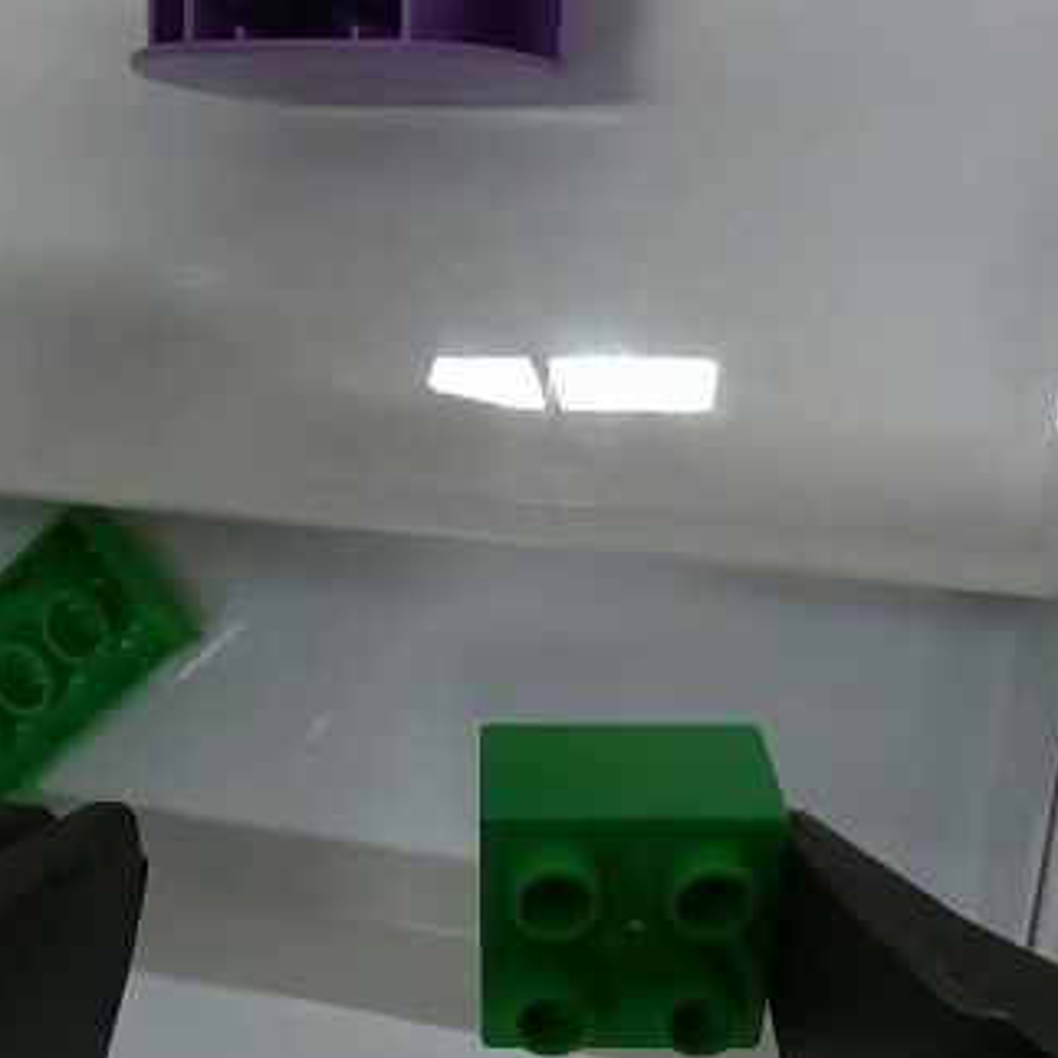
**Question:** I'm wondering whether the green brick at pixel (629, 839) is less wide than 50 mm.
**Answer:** Yes.

